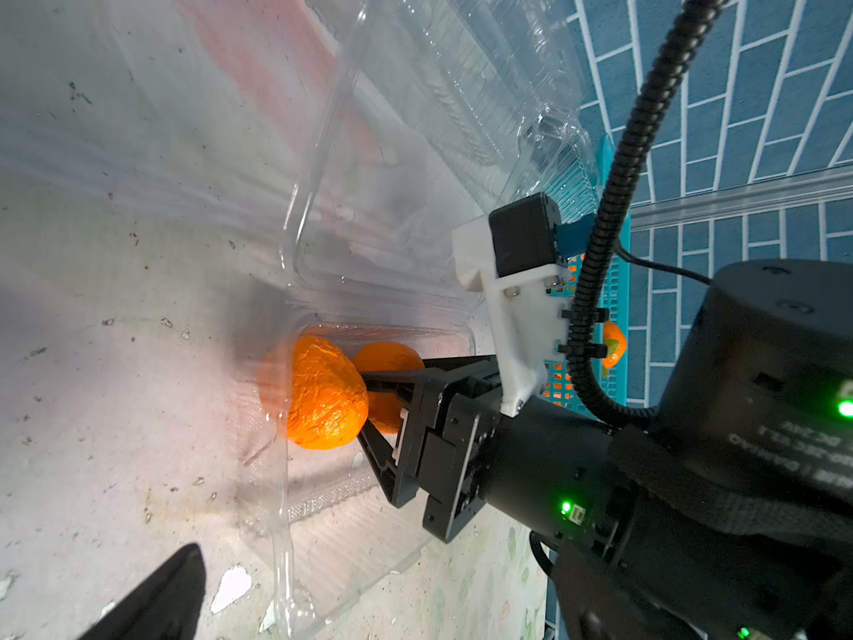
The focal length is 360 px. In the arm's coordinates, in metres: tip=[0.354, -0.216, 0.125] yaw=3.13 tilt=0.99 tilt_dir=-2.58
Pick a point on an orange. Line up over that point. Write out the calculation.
Orange: at (329, 390)
Where the gripper would land: (191, 458)
Error right in the image ≈ 0.039 m
Error up in the image ≈ 0.029 m
Image right, in the arm's axes = (cos(yaw), sin(yaw)) = (cos(3.13), sin(3.13)) = (-1.000, 0.012)
Image up, in the arm's axes = (-sin(yaw), cos(yaw)) = (-0.012, -1.000)
Move = error right × image right + error up × image up = 0.039 × (-1.000, 0.012) + 0.029 × (-0.012, -1.000) = (-0.039, -0.029) m
Target = tip + move = (0.354, -0.216) + (-0.039, -0.029) = (0.315, -0.245) m
Distance to move = √((-0.039)² + (-0.029)²) = 0.049 m
Lined up already (within 0.02 m)? 0.049 ≥ 0.02, so no
